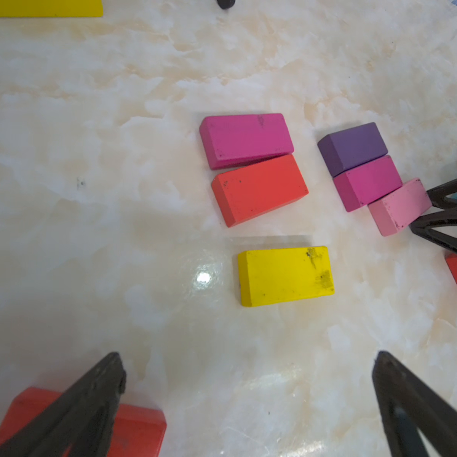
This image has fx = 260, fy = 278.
Q1. Quick one: lateral offset from the jaws to the yellow block @ (280, 275)? I need it in mm.
A1. 18 millimeters right

Q2. Please estimate the fingertips' distance from the red block @ (140, 424). I need it in mm.
A2. 58 millimeters

Q3. How far do I need to slide sideways to line up with the magenta block @ (244, 138)? I need it in mm.
A3. 4 millimeters left

